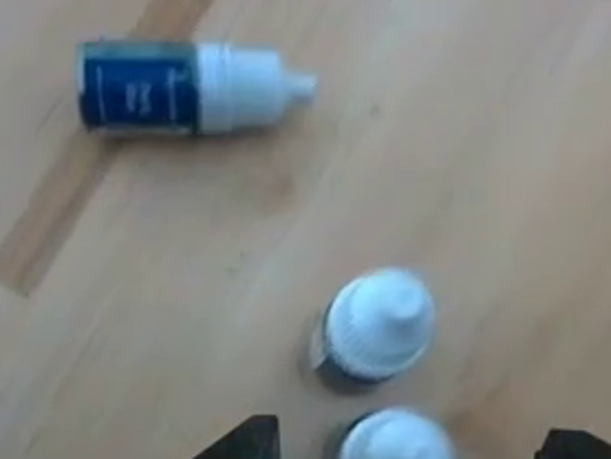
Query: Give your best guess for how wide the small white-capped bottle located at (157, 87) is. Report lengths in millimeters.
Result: 17
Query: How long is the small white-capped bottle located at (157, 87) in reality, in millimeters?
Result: 47
